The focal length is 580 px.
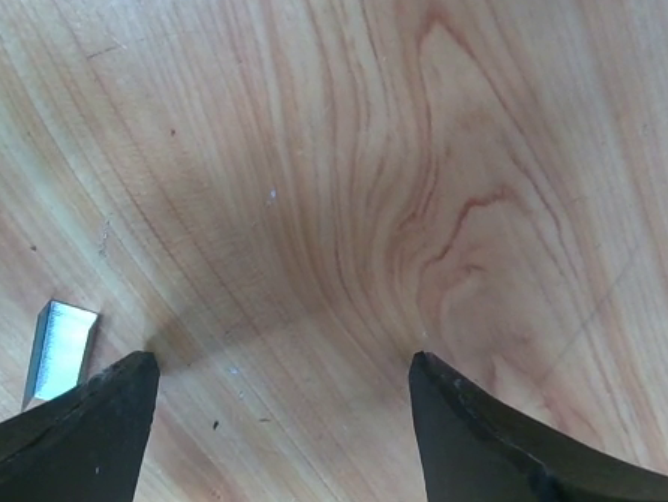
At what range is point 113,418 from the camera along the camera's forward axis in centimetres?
11.2

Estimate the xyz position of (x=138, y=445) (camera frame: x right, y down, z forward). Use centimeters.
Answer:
(-4.5, 4.5, 13.0)

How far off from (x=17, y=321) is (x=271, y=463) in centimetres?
7.9

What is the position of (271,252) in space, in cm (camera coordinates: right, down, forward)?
(-1.5, 0.0, 13.9)

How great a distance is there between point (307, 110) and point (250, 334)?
5.8cm

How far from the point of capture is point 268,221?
0.136 m

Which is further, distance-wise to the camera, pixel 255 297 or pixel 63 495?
pixel 255 297

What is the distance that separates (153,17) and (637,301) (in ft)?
0.429

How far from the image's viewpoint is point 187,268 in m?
0.140

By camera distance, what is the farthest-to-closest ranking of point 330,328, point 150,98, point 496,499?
1. point 330,328
2. point 150,98
3. point 496,499

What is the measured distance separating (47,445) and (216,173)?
0.225 feet

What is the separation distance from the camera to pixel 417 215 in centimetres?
13.7

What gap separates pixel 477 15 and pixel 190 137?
0.064m

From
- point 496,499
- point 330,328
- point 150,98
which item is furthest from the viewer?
point 330,328

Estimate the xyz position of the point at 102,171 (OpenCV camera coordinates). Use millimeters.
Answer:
(-52, -18, 130)

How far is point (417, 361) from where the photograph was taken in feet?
0.475

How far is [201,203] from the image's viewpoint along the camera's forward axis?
0.439ft

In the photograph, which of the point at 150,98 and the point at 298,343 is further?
the point at 298,343

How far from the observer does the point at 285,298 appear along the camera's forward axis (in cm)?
14.4

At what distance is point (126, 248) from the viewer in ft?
0.449

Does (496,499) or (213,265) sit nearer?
(496,499)

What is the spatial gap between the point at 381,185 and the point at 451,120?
0.067 feet

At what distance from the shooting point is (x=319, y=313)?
5.74 inches
